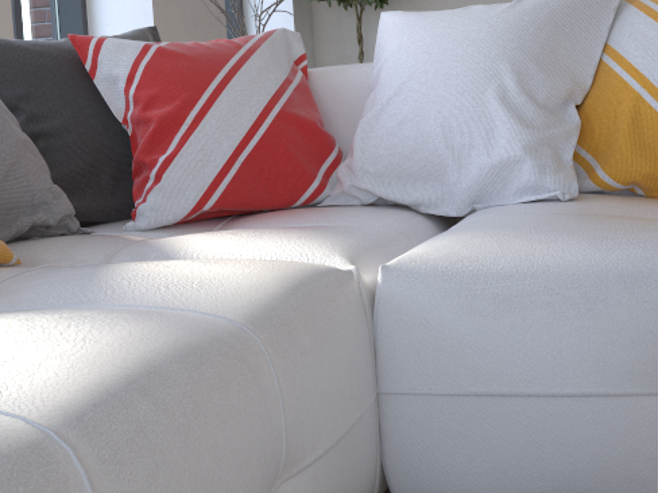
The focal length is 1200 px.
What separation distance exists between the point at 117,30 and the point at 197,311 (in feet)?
14.9

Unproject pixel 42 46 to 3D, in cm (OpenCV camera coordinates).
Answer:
(-59, -41, 241)

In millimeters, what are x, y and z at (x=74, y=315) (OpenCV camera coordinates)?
(-249, 68, 1162)

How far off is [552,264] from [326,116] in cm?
105

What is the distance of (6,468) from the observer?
0.76m

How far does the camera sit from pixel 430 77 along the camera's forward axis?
225 cm

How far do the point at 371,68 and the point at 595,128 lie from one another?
0.58 m

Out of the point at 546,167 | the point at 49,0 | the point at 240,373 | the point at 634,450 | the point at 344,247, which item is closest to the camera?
the point at 240,373

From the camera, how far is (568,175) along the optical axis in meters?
2.10

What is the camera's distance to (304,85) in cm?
246

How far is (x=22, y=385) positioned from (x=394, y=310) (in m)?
0.79

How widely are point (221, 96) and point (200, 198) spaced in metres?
0.22

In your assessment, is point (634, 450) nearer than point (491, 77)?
Yes

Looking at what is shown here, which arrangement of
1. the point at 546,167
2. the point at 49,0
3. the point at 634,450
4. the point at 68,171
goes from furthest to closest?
the point at 49,0
the point at 68,171
the point at 546,167
the point at 634,450

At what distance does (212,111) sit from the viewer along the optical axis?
7.44 ft

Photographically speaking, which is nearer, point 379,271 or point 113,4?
point 379,271

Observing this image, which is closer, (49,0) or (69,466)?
(69,466)

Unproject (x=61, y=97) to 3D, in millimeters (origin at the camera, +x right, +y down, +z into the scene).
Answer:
(-531, -296, 2338)

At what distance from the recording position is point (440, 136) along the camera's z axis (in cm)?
220

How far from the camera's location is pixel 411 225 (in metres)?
2.13

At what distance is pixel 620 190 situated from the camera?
2.16 m

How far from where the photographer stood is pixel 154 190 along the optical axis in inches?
86.9

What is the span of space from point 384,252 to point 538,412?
0.38 metres
